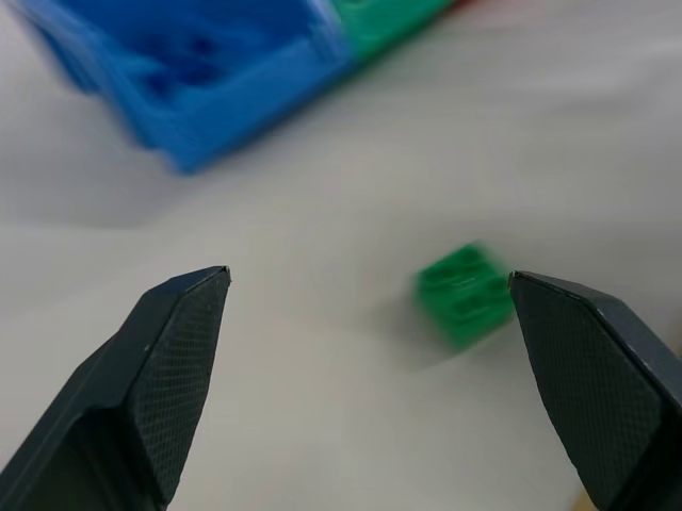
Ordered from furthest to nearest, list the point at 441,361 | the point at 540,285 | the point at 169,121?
the point at 169,121
the point at 441,361
the point at 540,285

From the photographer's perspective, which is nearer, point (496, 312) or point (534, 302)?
point (534, 302)

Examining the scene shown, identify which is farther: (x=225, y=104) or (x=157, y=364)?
(x=225, y=104)

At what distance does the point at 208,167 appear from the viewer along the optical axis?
0.784 feet

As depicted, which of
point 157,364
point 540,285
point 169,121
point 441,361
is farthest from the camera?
point 169,121

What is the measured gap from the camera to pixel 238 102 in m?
0.228

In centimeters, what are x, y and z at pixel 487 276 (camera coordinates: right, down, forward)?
(5.8, 0.8, 16.6)

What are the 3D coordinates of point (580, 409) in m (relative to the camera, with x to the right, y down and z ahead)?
(0.043, 0.027, 0.074)

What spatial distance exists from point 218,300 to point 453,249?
11.6cm

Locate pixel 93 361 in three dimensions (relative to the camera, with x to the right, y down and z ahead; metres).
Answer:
(-0.037, 0.015, 0.061)

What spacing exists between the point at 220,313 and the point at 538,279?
0.230 ft

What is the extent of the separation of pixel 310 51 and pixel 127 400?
0.775 feet

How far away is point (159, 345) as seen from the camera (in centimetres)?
6.4

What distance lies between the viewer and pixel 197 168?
0.235m

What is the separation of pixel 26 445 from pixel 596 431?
3.37 inches

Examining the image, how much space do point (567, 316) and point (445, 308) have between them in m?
0.084

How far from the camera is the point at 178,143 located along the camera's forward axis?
8.79 inches

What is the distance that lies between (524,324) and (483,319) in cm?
6.1

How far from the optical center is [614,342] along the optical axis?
0.066m

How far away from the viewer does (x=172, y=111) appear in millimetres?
217

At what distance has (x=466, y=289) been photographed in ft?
0.538

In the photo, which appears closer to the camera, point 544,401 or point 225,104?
point 544,401

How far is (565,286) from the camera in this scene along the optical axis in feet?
0.268
